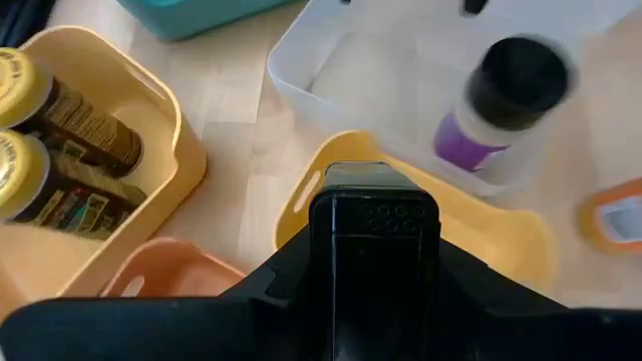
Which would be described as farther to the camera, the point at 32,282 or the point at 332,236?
the point at 32,282

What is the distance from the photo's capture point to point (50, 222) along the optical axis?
191mm

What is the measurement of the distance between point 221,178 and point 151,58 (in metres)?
0.152

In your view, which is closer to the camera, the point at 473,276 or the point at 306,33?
the point at 473,276

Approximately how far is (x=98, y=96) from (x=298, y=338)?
31.1cm

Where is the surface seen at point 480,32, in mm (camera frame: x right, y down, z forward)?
(148, -142, 302)

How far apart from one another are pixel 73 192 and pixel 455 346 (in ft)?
0.730

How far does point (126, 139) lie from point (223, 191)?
3.51 inches

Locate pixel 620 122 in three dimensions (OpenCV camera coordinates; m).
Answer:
(0.247, -0.051, 0.268)

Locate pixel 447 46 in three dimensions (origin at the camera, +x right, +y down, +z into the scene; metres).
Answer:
(0.115, -0.128, 0.299)

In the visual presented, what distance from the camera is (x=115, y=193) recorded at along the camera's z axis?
0.229 meters

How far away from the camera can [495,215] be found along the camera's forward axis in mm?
216

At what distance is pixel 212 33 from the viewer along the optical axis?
1.059 feet

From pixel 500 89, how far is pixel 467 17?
7.57 inches

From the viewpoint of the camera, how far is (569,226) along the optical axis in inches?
9.68

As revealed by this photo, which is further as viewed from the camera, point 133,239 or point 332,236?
point 133,239

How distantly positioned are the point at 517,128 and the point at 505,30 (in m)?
0.184

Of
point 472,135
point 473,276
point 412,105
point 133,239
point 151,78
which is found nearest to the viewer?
point 473,276

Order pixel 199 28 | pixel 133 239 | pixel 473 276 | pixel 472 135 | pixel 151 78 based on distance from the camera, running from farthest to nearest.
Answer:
pixel 199 28
pixel 133 239
pixel 151 78
pixel 472 135
pixel 473 276

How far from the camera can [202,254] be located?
0.712ft

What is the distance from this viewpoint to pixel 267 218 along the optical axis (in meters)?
0.264

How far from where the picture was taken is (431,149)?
0.271m

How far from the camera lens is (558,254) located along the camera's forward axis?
0.789ft
